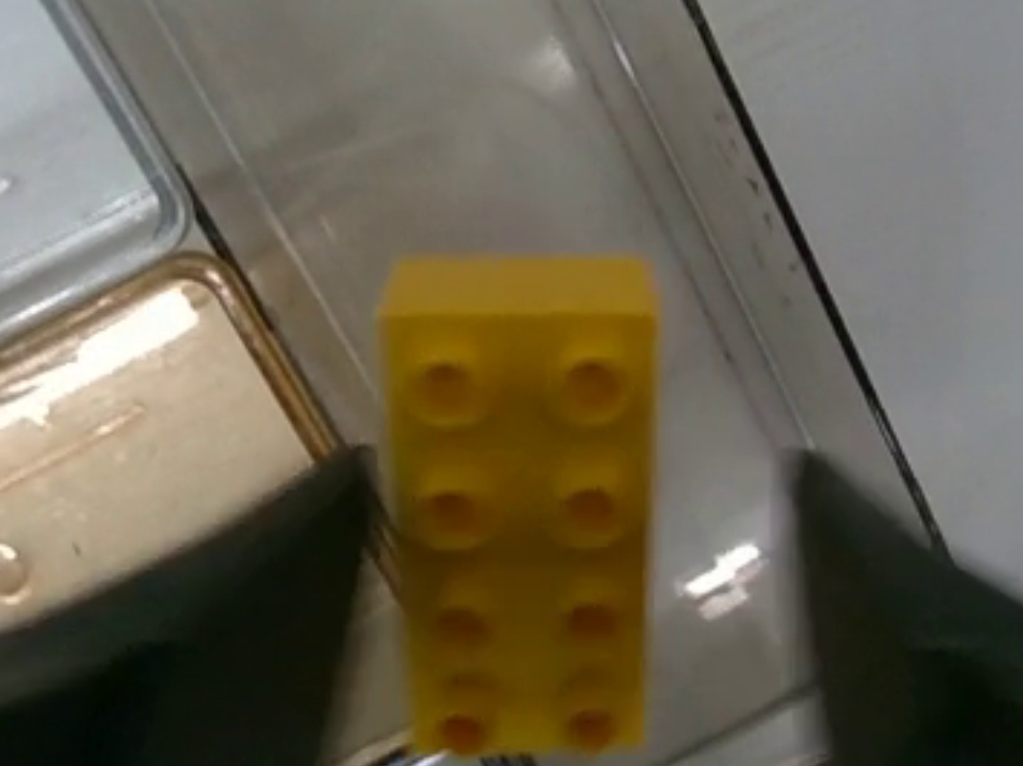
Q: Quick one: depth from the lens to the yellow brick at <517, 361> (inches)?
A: Estimated at 4.6 in.
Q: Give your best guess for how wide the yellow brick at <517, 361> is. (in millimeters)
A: Maybe 28 mm.
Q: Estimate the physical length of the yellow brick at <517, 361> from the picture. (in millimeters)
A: It measures roughly 58 mm.
